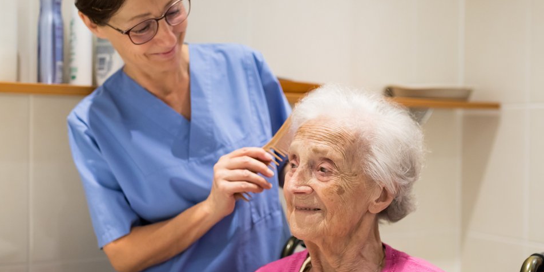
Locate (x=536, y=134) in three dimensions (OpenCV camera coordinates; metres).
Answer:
(0.97, -0.01, 2.21)

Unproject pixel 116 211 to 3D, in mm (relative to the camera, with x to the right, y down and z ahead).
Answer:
(-400, 195, 1529)

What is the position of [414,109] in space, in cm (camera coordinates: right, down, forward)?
(53, -10, 222)

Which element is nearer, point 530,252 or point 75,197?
point 75,197

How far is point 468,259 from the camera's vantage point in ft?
8.25

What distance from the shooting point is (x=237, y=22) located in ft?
6.74

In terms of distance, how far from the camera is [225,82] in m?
1.69

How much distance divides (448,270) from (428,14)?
42.2 inches

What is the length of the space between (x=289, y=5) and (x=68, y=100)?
844mm

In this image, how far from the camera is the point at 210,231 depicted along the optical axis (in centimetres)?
159

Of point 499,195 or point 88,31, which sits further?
point 499,195

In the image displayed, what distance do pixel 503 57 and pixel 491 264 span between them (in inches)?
32.4

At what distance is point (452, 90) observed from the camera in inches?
88.9

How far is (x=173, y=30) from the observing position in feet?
4.82

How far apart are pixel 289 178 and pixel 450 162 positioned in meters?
1.38

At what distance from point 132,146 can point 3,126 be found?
45 cm

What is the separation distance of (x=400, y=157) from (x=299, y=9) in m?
1.02

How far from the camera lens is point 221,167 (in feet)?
4.70

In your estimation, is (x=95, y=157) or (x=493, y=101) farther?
(x=493, y=101)

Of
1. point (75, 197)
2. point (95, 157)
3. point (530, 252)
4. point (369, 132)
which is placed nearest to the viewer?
point (369, 132)

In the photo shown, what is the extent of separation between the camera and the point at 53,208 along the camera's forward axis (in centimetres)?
181

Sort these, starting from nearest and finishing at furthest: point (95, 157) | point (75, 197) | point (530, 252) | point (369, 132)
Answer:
1. point (369, 132)
2. point (95, 157)
3. point (75, 197)
4. point (530, 252)

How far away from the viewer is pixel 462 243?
8.35 feet
